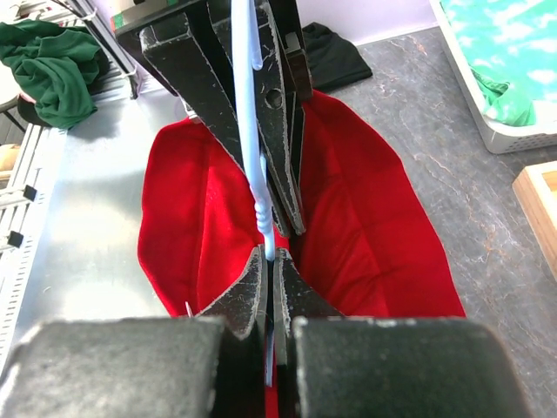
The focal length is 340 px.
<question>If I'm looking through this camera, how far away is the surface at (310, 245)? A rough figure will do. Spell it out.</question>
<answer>twenty-five centimetres</answer>
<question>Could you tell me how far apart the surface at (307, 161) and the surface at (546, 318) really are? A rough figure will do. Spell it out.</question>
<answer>forty centimetres</answer>
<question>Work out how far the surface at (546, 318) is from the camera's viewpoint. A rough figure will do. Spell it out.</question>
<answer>forty-three centimetres</answer>
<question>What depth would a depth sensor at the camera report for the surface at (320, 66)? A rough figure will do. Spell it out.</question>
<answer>sixty-nine centimetres</answer>
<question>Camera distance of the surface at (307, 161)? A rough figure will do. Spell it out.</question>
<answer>twenty-six centimetres</answer>
